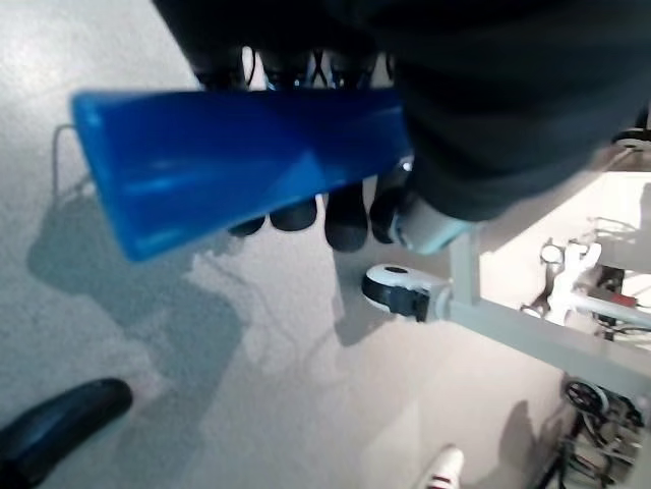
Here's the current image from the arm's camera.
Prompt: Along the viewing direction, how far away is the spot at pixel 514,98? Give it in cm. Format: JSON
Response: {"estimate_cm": 5.3}

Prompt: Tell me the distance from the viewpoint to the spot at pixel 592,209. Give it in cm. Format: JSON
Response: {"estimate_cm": 124.6}

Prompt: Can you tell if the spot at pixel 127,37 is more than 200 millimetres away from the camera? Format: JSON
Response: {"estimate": true}

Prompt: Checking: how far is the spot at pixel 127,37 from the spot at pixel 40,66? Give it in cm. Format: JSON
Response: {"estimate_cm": 8.8}

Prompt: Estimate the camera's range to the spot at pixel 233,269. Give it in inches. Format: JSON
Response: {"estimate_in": 17.9}

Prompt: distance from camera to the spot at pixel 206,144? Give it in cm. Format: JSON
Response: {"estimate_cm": 7.4}

